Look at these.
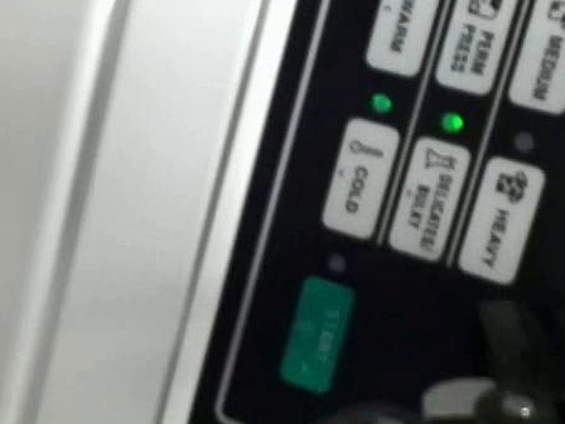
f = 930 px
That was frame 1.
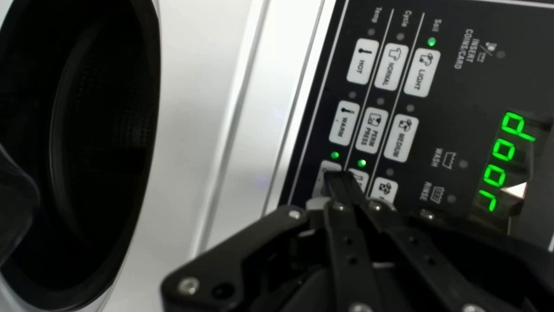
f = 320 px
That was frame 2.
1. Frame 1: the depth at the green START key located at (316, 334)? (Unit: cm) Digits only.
19.5
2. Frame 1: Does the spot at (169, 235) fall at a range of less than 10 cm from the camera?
nope
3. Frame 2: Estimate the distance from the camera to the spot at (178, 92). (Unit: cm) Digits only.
22.9
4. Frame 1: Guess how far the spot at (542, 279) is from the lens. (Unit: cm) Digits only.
17.5
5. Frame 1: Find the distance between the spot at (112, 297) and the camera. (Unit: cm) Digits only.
21.9
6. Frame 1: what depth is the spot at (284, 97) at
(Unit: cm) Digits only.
19.8
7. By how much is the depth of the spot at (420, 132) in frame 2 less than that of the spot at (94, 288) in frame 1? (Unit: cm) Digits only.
6.1
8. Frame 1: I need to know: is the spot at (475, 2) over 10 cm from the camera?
yep
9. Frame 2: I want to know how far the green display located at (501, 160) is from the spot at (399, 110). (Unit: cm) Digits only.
5.1
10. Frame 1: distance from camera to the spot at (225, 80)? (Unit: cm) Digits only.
20.5
